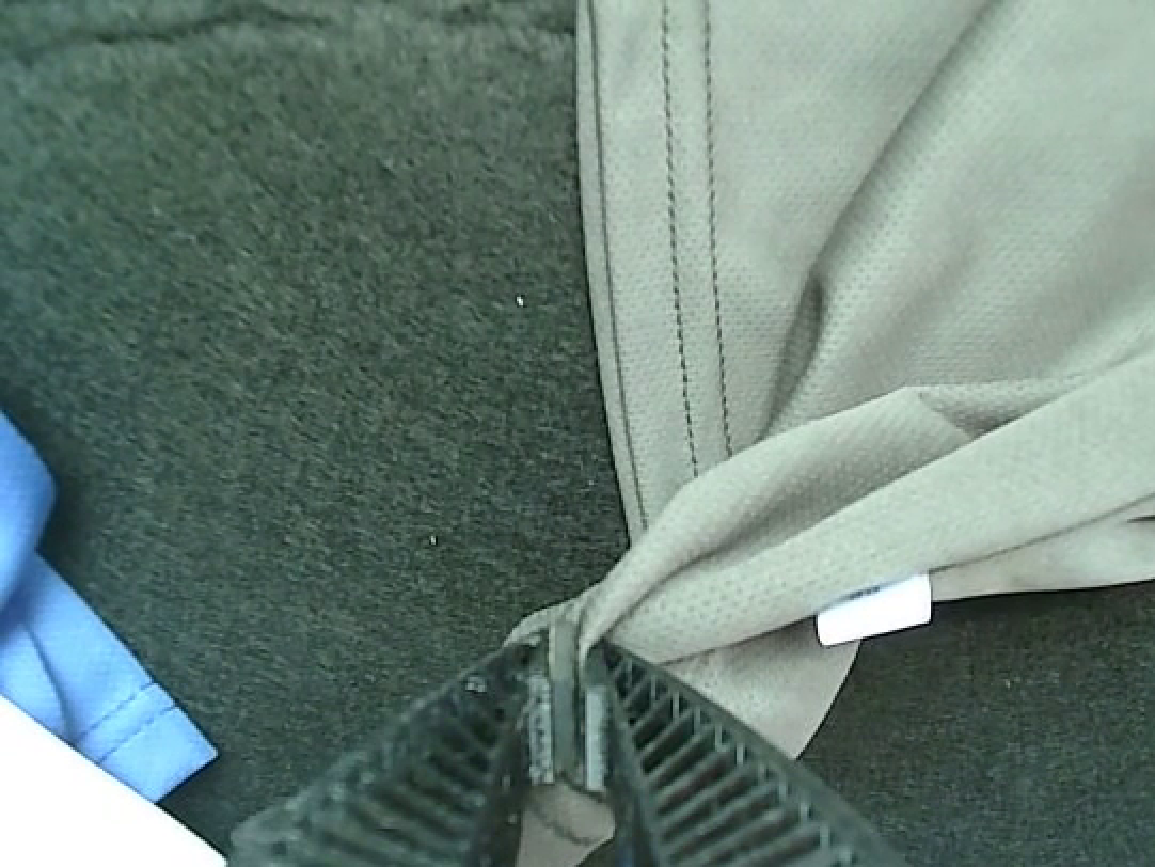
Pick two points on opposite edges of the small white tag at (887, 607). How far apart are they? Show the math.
Real size ≈ 1.8 cm
Endpoints: (817, 626), (930, 597)
Size in pixels = √((930 - 817)² + (626 - 597)²) = 117 px
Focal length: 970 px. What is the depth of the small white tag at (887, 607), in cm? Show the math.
Depth = focal length · real size / size in pixels = 970 · 1.8 / 117 = 14.9 cm
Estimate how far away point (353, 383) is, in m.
0.168
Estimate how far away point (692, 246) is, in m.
0.150
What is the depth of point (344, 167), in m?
0.157
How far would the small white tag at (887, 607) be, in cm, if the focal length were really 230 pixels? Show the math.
Depth = focal length · real size / size in pixels = 230 · 1.8 / 117 = 3.5 cm
